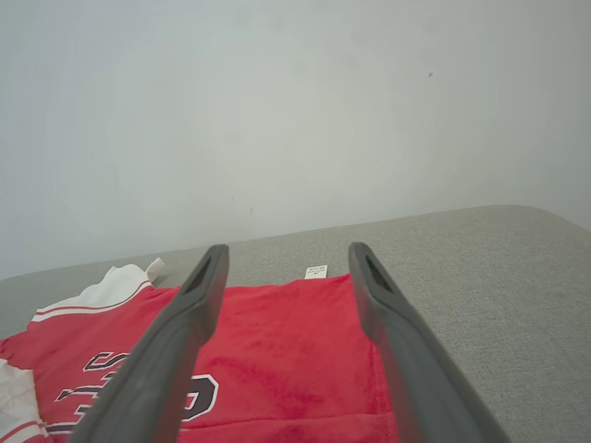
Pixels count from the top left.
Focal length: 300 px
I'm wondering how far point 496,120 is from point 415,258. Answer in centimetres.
Approximately 38.2cm
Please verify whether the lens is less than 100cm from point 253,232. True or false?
True
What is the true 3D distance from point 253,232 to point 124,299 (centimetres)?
Approximately 33.5cm
